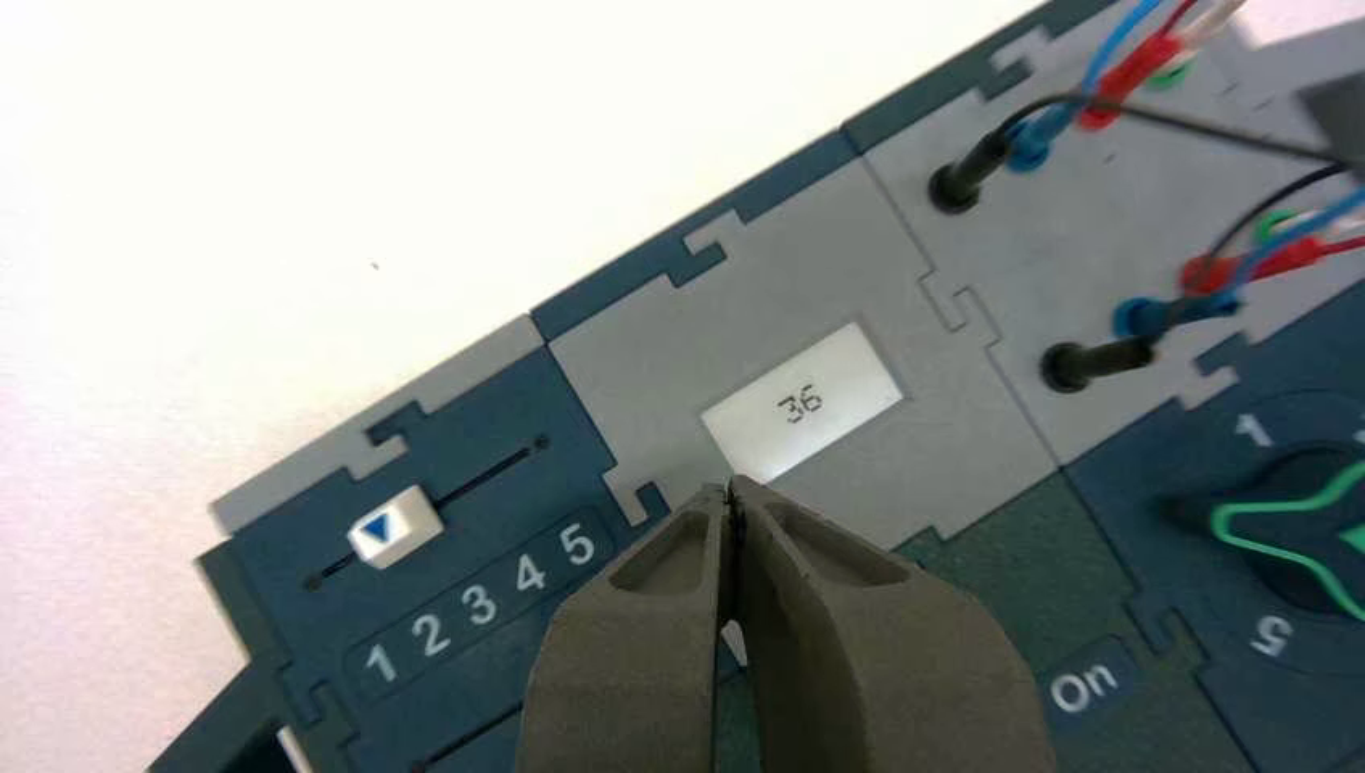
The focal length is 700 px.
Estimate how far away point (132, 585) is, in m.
0.270
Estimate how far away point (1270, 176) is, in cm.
18.8
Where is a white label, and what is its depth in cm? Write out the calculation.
Location: (831, 387)
Edges: (725, 454), (878, 358)
Size in pixels = √((878 - 725)² + (454 - 358)²) = 181 px
Actual size ≈ 4.8 cm
Distance from the camera = focal length · actual size / size in pixels = 700 · 4.8 / 181 = 18.6 cm
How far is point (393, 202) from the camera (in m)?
0.279
